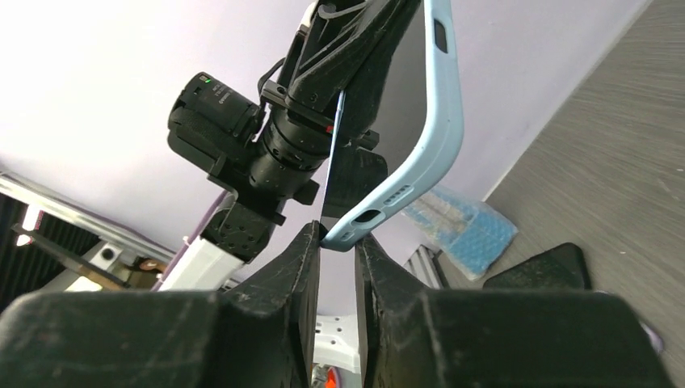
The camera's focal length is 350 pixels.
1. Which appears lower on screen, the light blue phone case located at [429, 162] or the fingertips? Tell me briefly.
In the photo, the fingertips appear lower than the light blue phone case located at [429, 162].
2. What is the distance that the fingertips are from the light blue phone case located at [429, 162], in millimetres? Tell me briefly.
About 70 mm.
